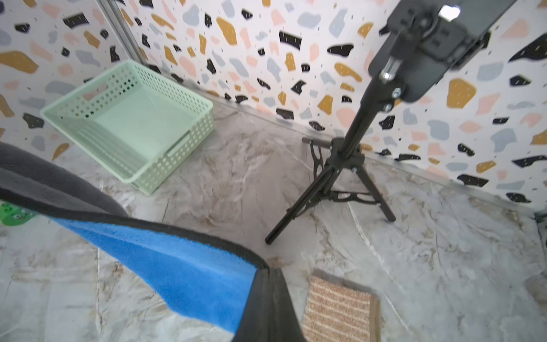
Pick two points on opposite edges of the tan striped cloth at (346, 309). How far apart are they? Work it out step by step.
Real size ≈ 12.7 cm
Edges: (305, 309), (379, 309)
Size in the image = 379 - 305 = 74 px
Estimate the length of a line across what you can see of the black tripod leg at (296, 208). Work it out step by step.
Real size ≈ 19.2 cm
Edges: (266, 243), (333, 167)
Size in the image = √((333 - 266)² + (243 - 167)²) = 101 px
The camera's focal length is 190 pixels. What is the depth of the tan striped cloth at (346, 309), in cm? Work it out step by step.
Distance = focal length × real size / size in the image = 190 × 12.7 / 74 = 32.6 cm
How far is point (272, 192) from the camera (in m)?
0.454
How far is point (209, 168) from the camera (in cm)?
48.3
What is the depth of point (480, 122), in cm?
37.7
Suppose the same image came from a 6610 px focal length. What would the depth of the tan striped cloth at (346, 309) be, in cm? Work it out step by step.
Distance = focal length × real size / size in the image = 6610 × 12.7 / 74 = 1134.4 cm
